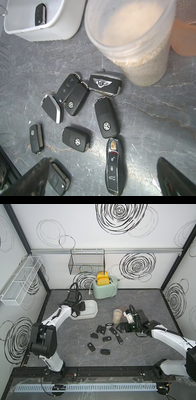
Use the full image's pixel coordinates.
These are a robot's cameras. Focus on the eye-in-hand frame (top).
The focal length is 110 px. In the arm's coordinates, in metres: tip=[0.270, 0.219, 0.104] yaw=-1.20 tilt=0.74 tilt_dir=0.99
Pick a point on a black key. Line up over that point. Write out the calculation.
Black key: pixel (57, 179)
Spot straight below the gripper: (132, 137)
Gap right in the image ≈ -0.151 m
Gap up in the image ≈ -0.091 m
Image right, in the arm's axes = (cos(yaw), sin(yaw)) = (cos(-1.20), sin(-1.20)) = (0.362, -0.932)
Image up, in the arm's axes = (-sin(yaw), cos(yaw)) = (0.932, 0.362)
Move = gap right × image right + gap up × image up = -0.151 × (0.362, -0.932) + (-0.091) × (0.932, 0.362) = (-0.139, 0.108) m
Target = tip + move = (0.270, 0.219) + (-0.139, 0.108) = (0.131, 0.327) m
Distance to move = √((-0.139)² + 0.108²) = 0.176 m
Lined up already (within 0.02 m)? 0.176 ≥ 0.02, so no
